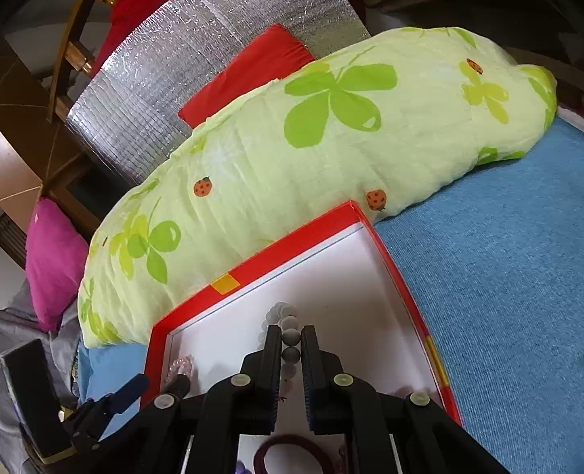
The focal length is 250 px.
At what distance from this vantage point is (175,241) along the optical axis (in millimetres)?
220

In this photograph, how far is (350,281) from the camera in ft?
0.56

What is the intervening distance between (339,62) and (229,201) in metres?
0.16

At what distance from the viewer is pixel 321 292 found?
0.589 ft

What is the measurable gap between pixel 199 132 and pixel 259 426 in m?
0.66

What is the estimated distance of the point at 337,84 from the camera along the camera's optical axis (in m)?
0.17

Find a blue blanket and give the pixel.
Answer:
[505,305]

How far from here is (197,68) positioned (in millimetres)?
595

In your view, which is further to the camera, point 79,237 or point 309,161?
point 79,237

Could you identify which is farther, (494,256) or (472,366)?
(494,256)

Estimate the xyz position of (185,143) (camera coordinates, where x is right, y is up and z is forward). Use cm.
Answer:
(-28.0, 25.9, 58.9)

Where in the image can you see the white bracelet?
[290,326]

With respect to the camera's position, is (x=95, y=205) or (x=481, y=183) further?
(x=95, y=205)

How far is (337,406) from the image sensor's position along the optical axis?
62mm

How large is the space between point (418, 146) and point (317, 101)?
81mm

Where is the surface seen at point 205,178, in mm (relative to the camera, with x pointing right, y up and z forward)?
(-77, 54, 210)

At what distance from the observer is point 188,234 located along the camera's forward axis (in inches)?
8.42

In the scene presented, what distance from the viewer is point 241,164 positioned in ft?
0.63

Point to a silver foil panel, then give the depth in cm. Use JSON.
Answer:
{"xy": [171, 88], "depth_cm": 62.1}

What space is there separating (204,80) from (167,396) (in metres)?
0.82
